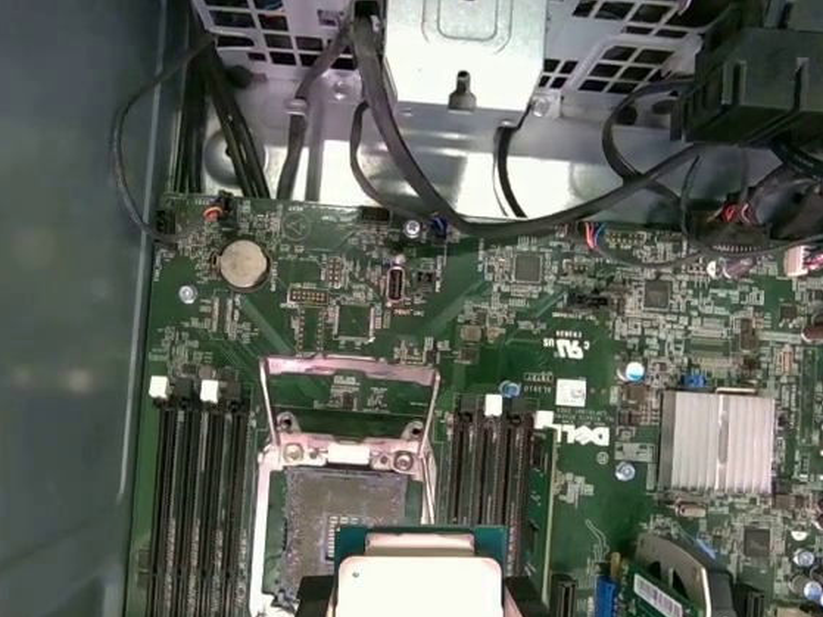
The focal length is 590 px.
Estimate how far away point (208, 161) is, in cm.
27.0
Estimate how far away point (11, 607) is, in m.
0.171
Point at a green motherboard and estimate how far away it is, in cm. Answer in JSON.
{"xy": [529, 365], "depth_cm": 25.5}
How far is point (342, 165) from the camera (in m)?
0.269
